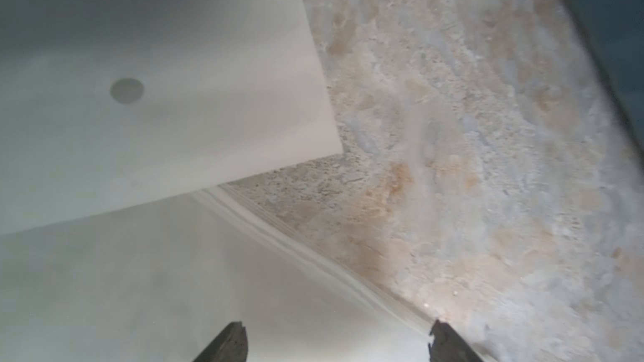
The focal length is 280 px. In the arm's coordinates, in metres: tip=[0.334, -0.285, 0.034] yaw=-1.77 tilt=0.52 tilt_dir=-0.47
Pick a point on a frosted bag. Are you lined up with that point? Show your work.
Frosted bag: pixel (122, 302)
Going straight down, the gripper lands at: (332, 307)
Gap right in the image ≈ -0.078 m
Gap up in the image ≈ 0.007 m
Image right, in the arm's axes = (cos(yaw), sin(yaw)) = (cos(-1.77), sin(-1.77)) = (-0.198, -0.980)
Image up, in the arm's axes = (-sin(yaw), cos(yaw)) = (0.980, -0.198)
Move = gap right × image right + gap up × image up = -0.078 × (-0.198, -0.980) + 0.007 × (0.980, -0.198) = (0.022, 0.075) m
Target = tip + move = (0.334, -0.285) + (0.022, 0.075) = (0.356, -0.210) m
Length of the move = √(0.022² + 0.075²) = 0.078 m
Lined up (within 0.02 m)? 0.078 ≥ 0.02, so no
